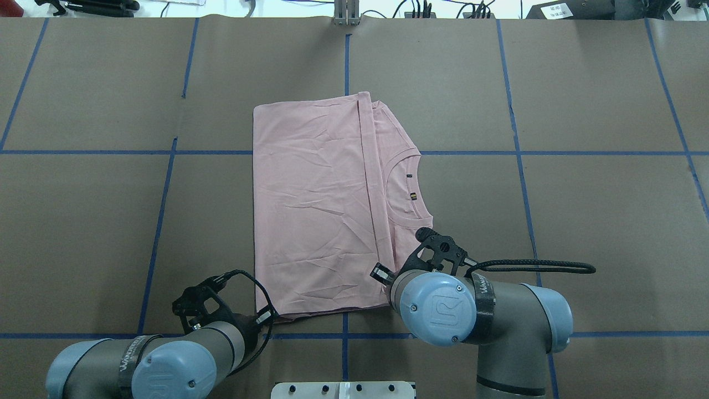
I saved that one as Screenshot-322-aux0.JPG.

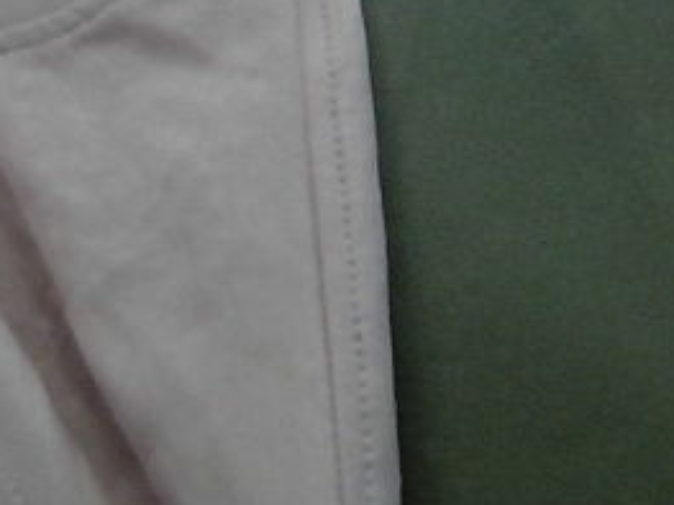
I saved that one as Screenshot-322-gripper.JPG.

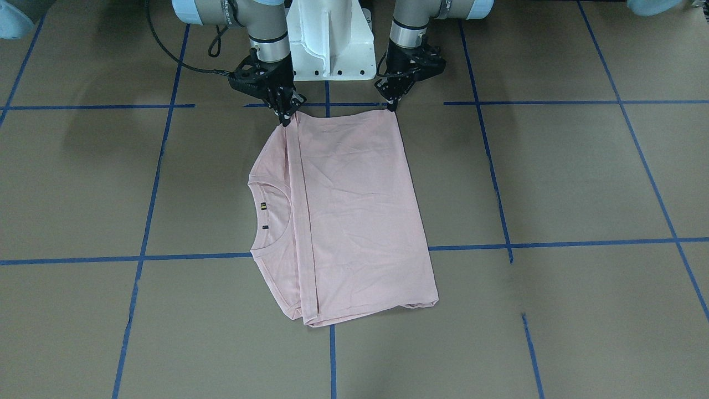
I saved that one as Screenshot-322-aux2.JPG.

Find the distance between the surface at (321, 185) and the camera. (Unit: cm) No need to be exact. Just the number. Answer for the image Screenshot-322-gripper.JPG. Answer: 20
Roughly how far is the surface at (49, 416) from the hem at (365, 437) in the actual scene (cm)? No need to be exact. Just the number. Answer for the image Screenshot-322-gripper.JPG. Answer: 5
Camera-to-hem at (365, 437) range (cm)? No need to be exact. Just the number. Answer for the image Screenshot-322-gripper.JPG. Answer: 19
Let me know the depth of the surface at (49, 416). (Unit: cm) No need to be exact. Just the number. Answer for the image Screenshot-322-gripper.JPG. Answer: 19
